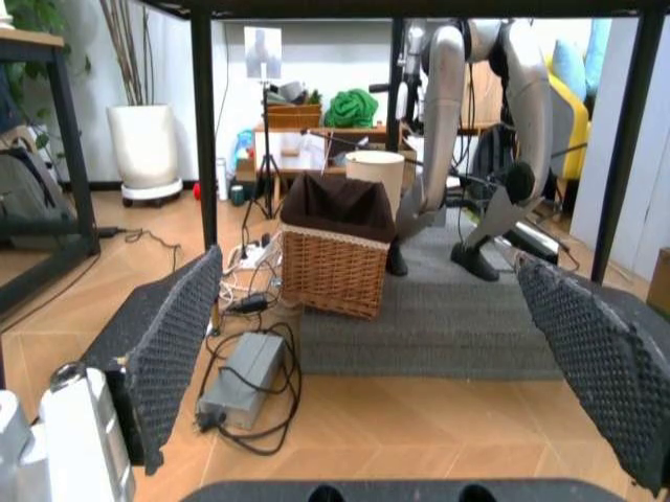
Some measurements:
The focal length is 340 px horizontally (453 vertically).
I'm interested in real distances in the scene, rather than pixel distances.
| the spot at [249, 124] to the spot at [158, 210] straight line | 0.79 m |
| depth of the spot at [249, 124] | 2.52 m |
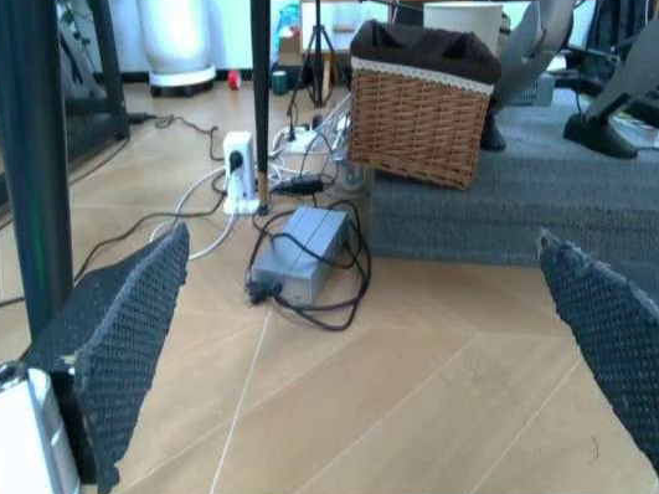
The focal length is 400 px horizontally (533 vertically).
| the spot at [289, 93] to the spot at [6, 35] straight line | 2.02 m |
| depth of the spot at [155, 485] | 0.53 m |
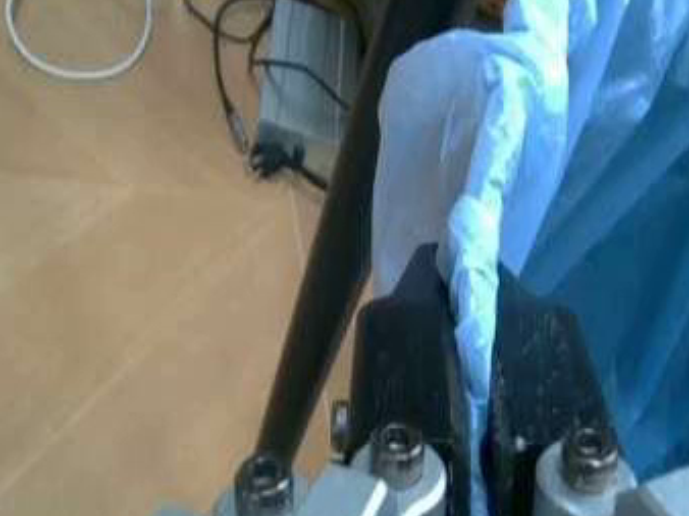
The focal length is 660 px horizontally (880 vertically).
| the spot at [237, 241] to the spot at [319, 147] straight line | 0.16 m |
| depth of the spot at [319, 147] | 0.91 m |
